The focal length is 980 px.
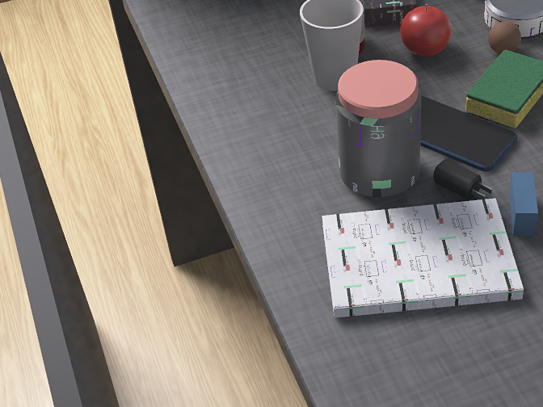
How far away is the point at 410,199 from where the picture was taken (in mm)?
1044

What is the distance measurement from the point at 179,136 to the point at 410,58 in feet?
1.916

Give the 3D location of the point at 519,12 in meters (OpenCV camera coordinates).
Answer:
(0.306, -0.236, 1.208)

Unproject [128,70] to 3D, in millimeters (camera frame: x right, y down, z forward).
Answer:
(-229, -213, 1571)

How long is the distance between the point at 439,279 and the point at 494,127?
241 mm

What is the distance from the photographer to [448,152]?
1080 millimetres

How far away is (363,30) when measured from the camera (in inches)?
48.09

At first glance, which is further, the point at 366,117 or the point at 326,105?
the point at 326,105

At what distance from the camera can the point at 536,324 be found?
0.913 m

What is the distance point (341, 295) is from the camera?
940mm

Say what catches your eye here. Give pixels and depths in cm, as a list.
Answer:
- phone (463, 136): 109.6 cm
- block (523, 204): 97.8 cm
- sponge (509, 88): 111.8 cm
- can (520, 14): 120.4 cm

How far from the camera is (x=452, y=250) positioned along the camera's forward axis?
0.968m

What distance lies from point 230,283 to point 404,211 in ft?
2.911

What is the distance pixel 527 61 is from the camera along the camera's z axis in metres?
1.150

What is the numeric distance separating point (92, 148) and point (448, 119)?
1.217 m

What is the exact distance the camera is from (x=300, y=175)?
3.563ft
